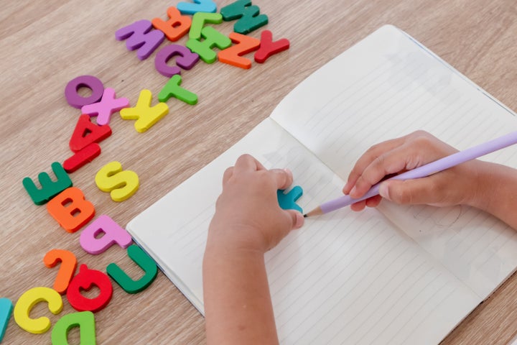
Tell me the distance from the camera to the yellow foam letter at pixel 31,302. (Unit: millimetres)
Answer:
668
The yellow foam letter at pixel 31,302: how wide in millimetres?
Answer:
37
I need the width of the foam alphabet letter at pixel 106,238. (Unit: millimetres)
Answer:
28
